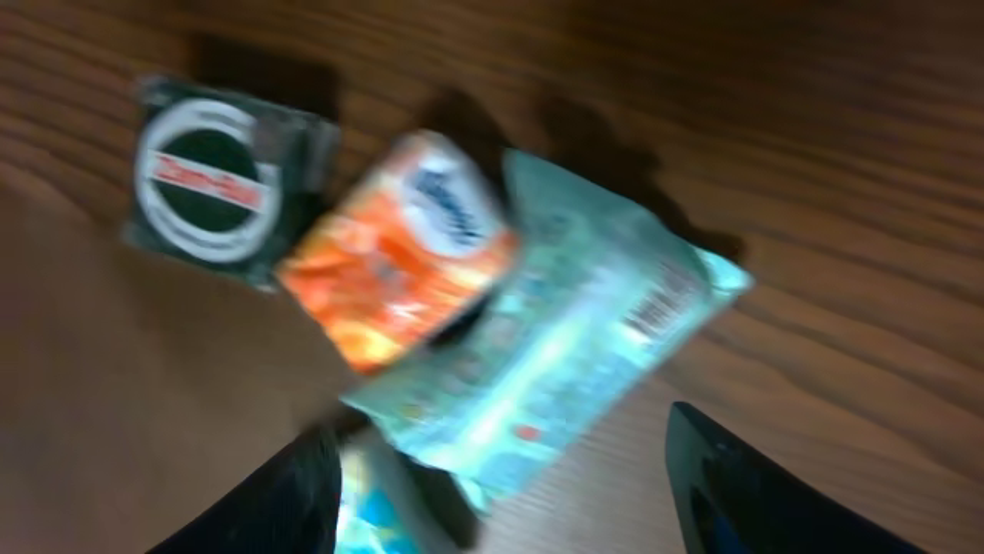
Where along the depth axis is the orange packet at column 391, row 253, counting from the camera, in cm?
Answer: It's about 15.9cm away.
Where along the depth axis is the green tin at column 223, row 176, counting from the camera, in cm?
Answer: It's about 17.0cm away.
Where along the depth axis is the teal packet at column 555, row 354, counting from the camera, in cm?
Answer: It's about 14.7cm away.
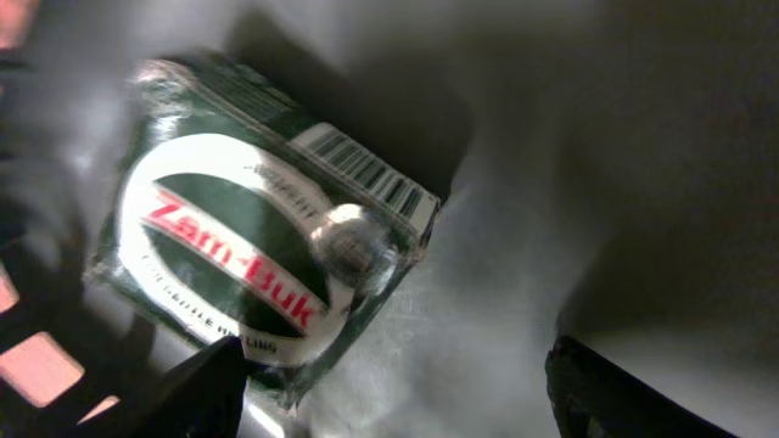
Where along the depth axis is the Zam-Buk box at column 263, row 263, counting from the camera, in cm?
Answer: It's about 7.9cm away.
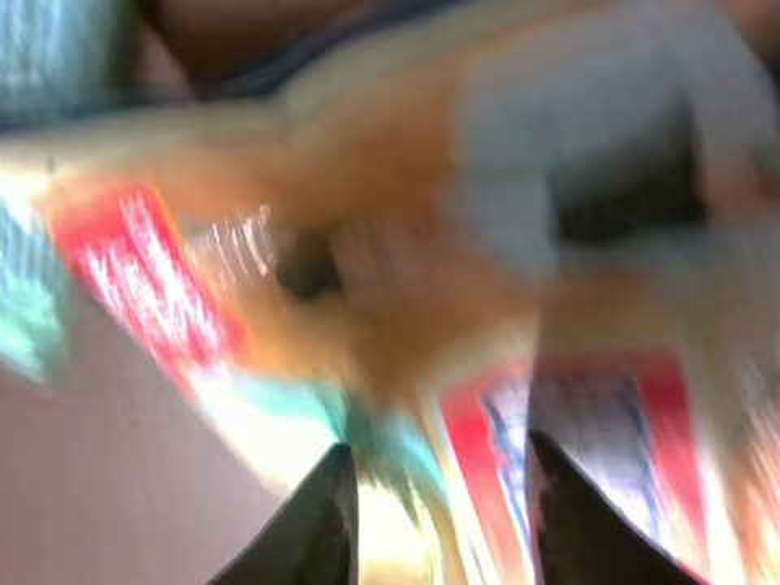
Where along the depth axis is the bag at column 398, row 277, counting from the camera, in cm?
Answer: It's about 10.0cm away.
